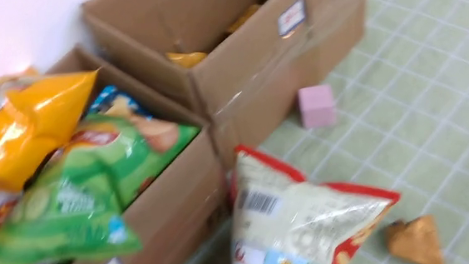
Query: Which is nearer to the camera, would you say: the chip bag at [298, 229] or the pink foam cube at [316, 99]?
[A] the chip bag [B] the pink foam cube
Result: [A] the chip bag
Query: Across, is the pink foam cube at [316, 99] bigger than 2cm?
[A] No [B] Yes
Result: [B] Yes
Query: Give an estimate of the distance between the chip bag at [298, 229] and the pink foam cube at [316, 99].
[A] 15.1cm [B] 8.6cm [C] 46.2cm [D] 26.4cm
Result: [D] 26.4cm
